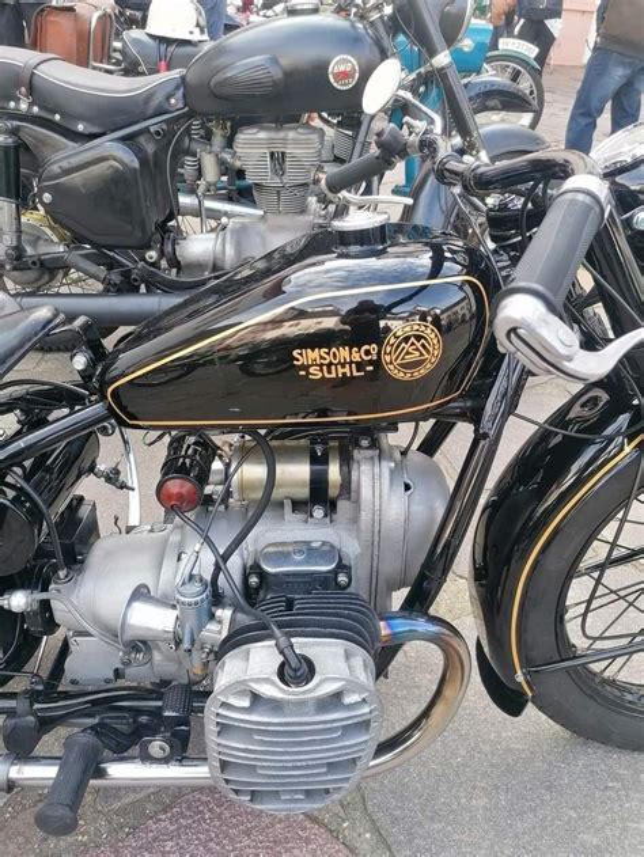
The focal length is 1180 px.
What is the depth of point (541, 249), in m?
1.136
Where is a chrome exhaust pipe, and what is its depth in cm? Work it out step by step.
Pixel: (440, 696)
Endpoints: (406, 761), (438, 618)
Size in pixels = sqrt((438 - 406)**2 + (761 - 618)**2) = 147 px
Actual size ~ 19.8 cm
Distance from the camera = focal length * actual size / size in pixels = 1180 * 19.8 / 147 = 158.9 cm
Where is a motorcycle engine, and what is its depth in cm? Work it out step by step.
Pixel: (283, 576)
Endpoints: (207, 747), (400, 448)
Size in pixels = sqrt((400 - 207)**2 + (747 - 448)**2) = 356 px
Actual size ~ 46.5 cm
Distance from the camera = focal length * actual size / size in pixels = 1180 * 46.5 / 356 = 154.1 cm
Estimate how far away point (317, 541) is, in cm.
154.6
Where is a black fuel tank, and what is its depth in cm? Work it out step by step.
Pixel: (311, 338)
Endpoints: (102, 385), (488, 300)
Size in pixels = sqrt((488 - 102)**2 + (385 - 300)**2) = 395 px
Actual size ~ 47.6 cm
Distance from the camera = focal length * actual size / size in pixels = 1180 * 47.6 / 395 = 142.2 cm
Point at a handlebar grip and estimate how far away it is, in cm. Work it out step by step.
Pixel: (561, 242)
Endpoints: (533, 294), (595, 178)
Size in pixels = sqrt((595 - 533)**2 + (294 - 178)**2) = 132 px
Actual size ~ 12.7 cm
Distance from the camera = focal length * actual size / size in pixels = 1180 * 12.7 / 132 = 113.5 cm
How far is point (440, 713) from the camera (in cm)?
160.4
